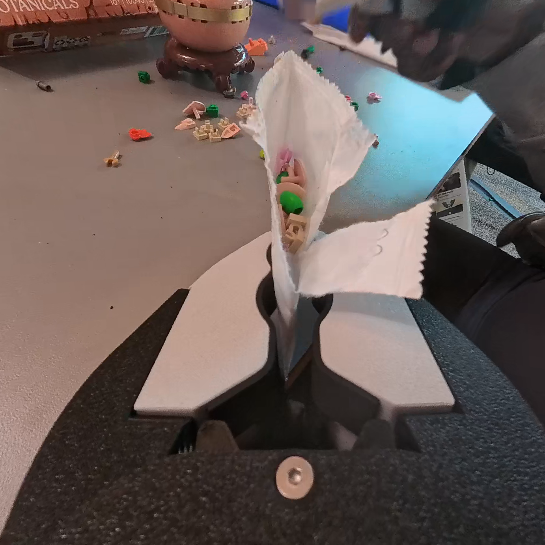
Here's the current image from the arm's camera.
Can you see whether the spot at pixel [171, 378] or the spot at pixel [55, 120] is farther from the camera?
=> Checking the spot at pixel [171, 378] against the spot at pixel [55, 120], the farther from the camera turns out to be the spot at pixel [55, 120].
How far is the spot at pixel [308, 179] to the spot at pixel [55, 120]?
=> The 3D distance between the spot at pixel [308, 179] and the spot at pixel [55, 120] comes to 8.8 inches.
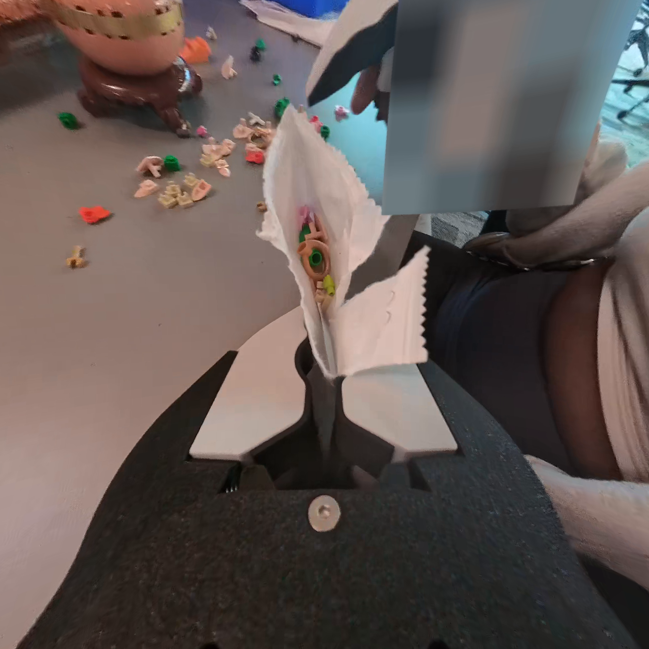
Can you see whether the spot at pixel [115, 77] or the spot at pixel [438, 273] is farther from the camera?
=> Checking the spot at pixel [115, 77] against the spot at pixel [438, 273], the farther from the camera turns out to be the spot at pixel [438, 273].
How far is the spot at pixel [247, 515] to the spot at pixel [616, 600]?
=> The 3D distance between the spot at pixel [247, 515] and the spot at pixel [616, 600] comes to 9.2 inches.
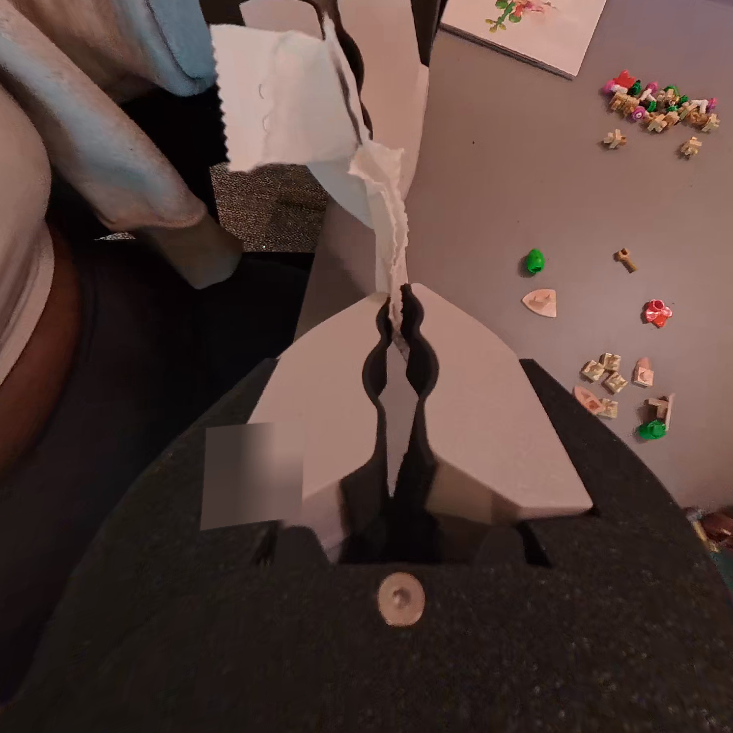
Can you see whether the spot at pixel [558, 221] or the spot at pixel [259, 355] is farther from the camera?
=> Checking the spot at pixel [558, 221] against the spot at pixel [259, 355], the farther from the camera turns out to be the spot at pixel [259, 355].
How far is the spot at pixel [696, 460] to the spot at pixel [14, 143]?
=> The 3D distance between the spot at pixel [696, 460] and the spot at pixel [14, 143] comes to 14.1 inches.
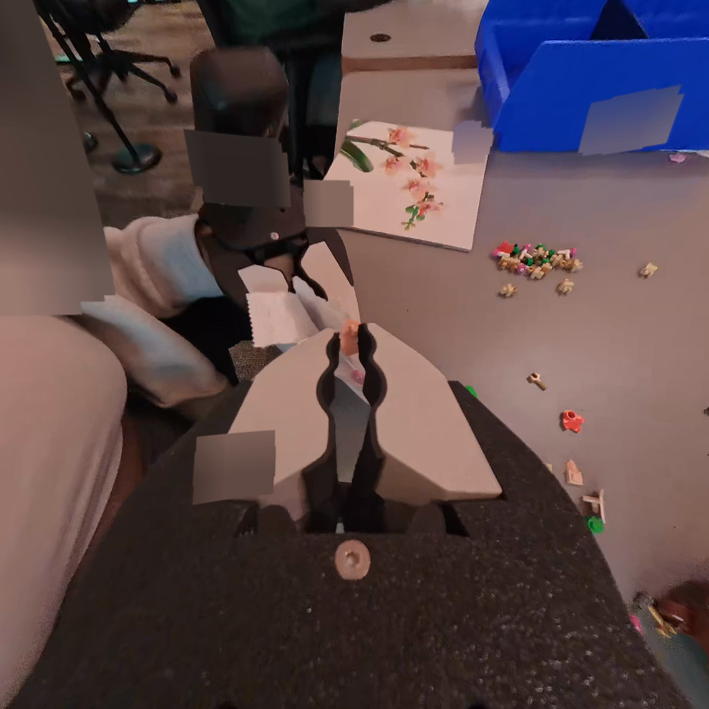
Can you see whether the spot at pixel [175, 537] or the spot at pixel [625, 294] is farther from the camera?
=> Checking the spot at pixel [175, 537] against the spot at pixel [625, 294], the farther from the camera turns out to be the spot at pixel [625, 294].
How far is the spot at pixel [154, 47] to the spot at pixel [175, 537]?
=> The 3D distance between the spot at pixel [154, 47] and the spot at pixel [175, 537] comes to 141.9 inches.
